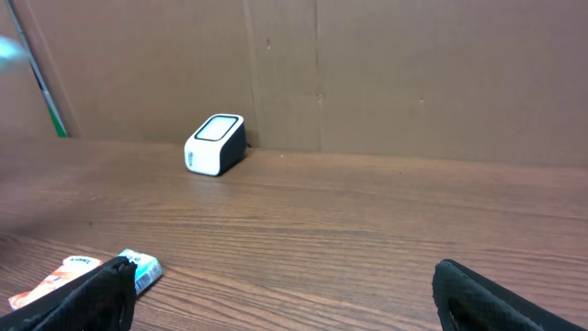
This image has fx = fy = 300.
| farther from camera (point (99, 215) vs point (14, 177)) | point (14, 177) |
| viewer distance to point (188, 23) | 64 cm |
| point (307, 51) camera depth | 58 cm |
